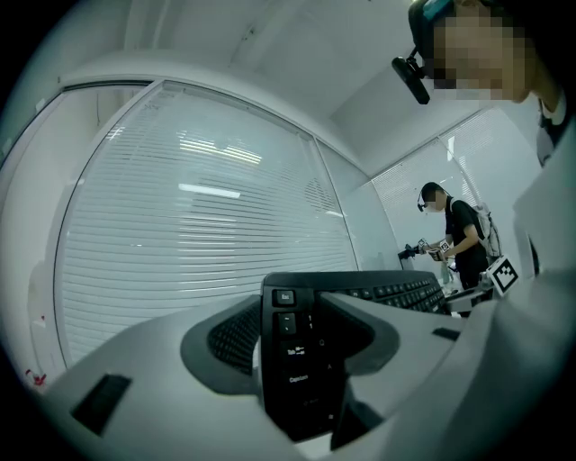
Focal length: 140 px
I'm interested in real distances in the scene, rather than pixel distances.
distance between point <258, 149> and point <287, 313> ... 74.8 cm.
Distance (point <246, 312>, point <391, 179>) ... 219.1 cm.
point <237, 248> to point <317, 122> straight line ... 170.5 cm.
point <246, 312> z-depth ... 6.9 cm.
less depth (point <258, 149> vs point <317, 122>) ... Point <258, 149>.
